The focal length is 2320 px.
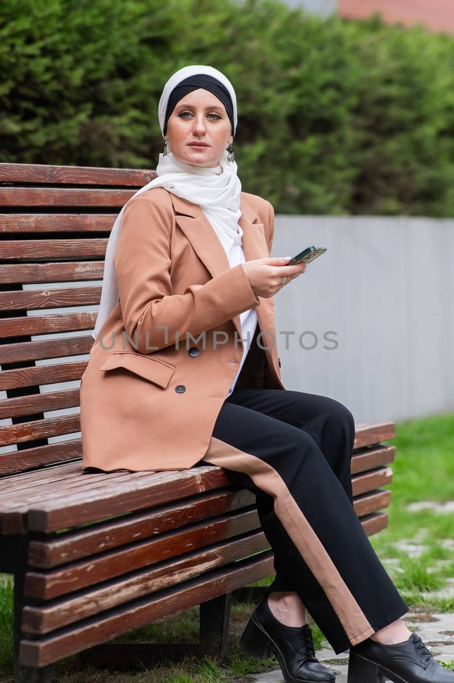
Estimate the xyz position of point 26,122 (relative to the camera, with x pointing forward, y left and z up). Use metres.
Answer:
(10.60, 0.92, 1.00)

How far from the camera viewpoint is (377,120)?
58.4 ft

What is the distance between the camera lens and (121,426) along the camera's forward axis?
645 centimetres

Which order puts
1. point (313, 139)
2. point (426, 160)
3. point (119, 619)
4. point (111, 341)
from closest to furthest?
point (119, 619), point (111, 341), point (313, 139), point (426, 160)

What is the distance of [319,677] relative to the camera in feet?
21.2

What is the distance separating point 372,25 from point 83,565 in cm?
1557

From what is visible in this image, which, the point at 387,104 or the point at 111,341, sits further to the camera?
the point at 387,104

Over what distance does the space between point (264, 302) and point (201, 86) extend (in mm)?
697

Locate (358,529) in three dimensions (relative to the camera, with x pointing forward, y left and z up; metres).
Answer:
(6.28, -0.36, -0.51)

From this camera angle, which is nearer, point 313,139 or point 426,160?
point 313,139

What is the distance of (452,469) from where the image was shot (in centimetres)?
1372

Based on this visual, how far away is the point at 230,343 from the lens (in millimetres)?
6809

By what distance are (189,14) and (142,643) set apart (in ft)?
21.8

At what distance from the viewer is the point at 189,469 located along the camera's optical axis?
6348 millimetres

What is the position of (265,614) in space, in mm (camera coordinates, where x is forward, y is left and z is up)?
(6662, -110, -783)

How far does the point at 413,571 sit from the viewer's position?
8997mm

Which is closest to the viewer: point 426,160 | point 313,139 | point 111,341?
point 111,341

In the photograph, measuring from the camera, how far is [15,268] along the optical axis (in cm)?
741

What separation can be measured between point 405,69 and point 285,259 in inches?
467

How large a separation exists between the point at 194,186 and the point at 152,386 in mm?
837

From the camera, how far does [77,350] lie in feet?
25.6

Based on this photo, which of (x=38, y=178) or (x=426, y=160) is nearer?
(x=38, y=178)

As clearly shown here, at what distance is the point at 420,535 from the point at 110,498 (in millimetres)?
5497
